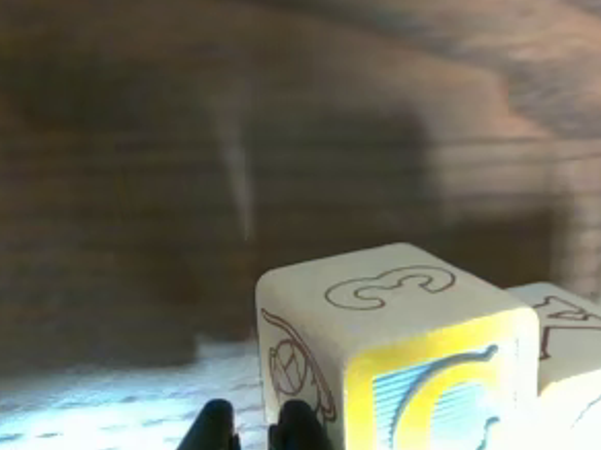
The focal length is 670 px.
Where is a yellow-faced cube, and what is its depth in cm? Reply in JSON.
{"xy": [398, 342], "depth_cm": 8.2}
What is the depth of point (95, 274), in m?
0.098
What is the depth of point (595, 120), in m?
0.124
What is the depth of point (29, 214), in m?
0.092
